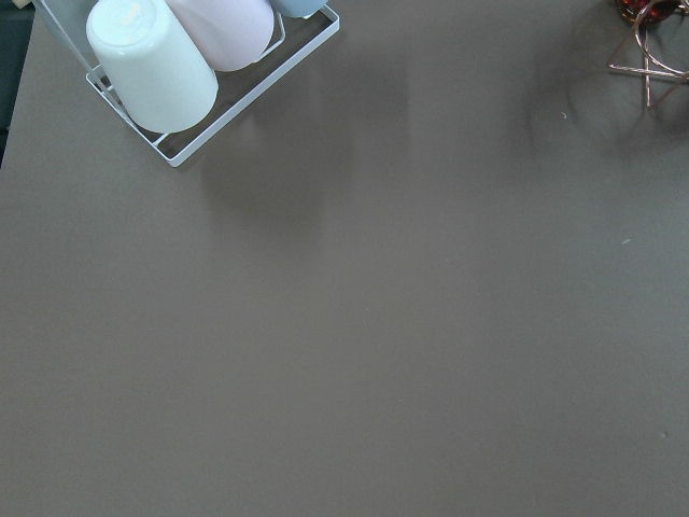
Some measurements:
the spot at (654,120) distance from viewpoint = 498 mm.
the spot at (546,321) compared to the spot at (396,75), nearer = The spot at (546,321).
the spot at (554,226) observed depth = 467 mm.
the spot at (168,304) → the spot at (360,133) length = 244 mm.
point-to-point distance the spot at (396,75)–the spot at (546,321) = 282 mm.
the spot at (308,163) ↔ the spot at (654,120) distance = 347 mm.
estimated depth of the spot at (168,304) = 448 mm.
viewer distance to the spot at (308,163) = 486 mm.
